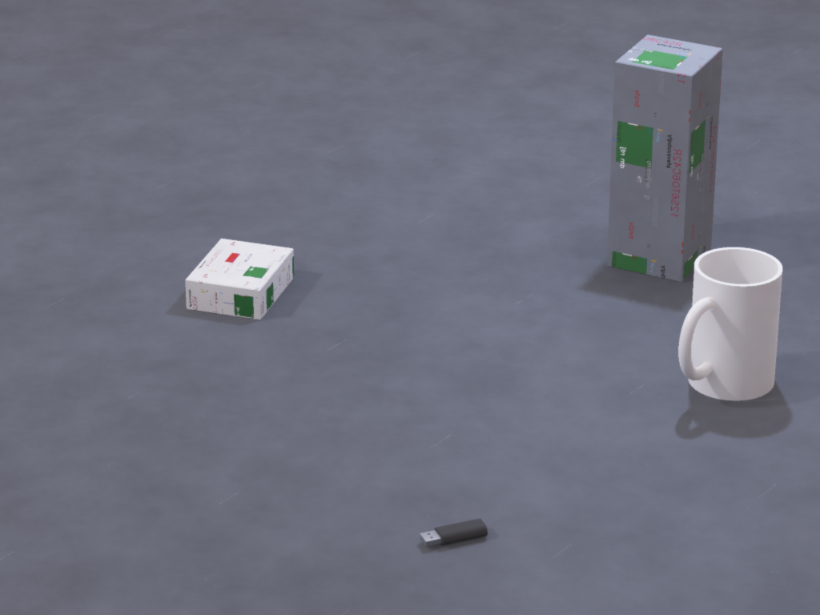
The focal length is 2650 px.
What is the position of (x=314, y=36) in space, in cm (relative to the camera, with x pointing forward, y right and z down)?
(280.6, -10.1, -28.7)

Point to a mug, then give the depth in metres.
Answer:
[733, 324], 2.073 metres

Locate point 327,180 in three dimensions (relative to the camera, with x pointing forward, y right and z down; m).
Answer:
(2.478, -0.077, -0.119)

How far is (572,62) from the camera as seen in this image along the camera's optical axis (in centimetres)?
274.0

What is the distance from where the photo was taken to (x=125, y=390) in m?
2.12

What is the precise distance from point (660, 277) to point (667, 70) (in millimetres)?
192

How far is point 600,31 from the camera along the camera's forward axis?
281.9 centimetres

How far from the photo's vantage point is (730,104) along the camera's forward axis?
8.669 ft

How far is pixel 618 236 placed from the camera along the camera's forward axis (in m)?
2.30

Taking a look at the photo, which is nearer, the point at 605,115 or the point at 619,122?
the point at 619,122

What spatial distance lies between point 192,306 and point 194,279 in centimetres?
2.5

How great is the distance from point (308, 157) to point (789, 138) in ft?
1.53

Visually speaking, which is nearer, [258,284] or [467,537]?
[467,537]

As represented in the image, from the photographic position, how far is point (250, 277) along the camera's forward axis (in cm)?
223.3

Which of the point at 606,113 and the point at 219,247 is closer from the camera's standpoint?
the point at 219,247

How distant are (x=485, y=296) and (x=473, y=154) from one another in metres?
0.30

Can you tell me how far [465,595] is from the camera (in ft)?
6.08

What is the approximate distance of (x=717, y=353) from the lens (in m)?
2.09
